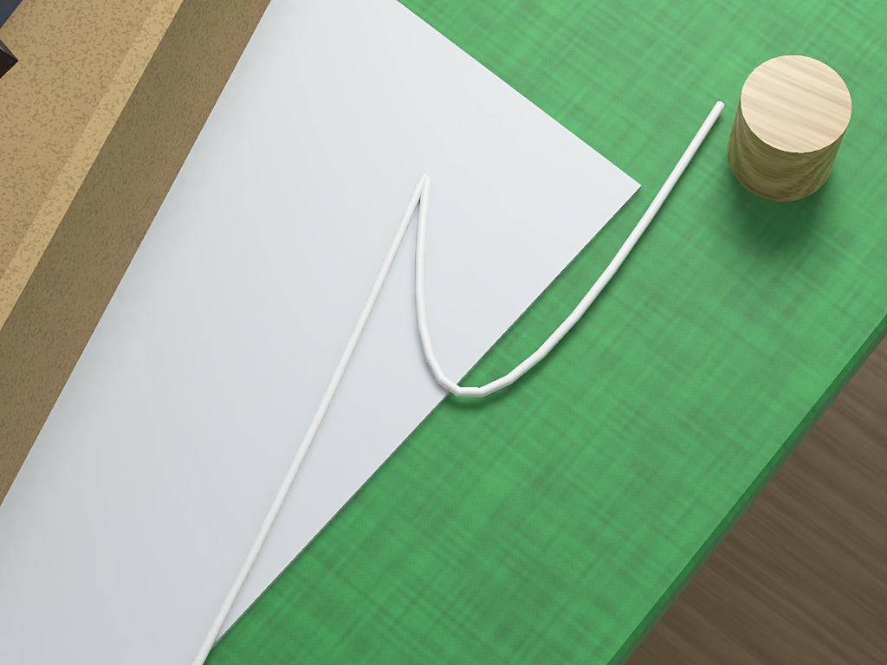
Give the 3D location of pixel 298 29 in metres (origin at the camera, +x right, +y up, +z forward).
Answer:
(-0.050, 0.105, 0.731)

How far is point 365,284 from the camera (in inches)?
27.33

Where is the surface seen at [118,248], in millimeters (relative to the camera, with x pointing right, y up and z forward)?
(-105, 27, 680)

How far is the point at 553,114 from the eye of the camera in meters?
0.721

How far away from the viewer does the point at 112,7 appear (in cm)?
73.1

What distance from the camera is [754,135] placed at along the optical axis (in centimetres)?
67.9

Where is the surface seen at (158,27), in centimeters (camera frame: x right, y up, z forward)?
(-8.7, 9.4, 64.5)

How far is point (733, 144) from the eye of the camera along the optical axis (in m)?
0.702

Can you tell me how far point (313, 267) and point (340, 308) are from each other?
0.057 feet

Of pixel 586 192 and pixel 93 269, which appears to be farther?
pixel 586 192

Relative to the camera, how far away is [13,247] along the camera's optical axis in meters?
0.696

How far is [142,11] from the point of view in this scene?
73.1 cm

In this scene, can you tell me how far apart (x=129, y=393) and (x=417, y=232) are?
109mm

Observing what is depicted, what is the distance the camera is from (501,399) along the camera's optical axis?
26.81 inches

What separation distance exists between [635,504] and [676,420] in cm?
3.2

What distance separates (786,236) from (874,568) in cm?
70.1

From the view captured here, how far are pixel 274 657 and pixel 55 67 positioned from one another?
22.0cm

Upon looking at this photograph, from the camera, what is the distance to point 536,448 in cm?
67.5

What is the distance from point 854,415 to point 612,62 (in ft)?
2.363
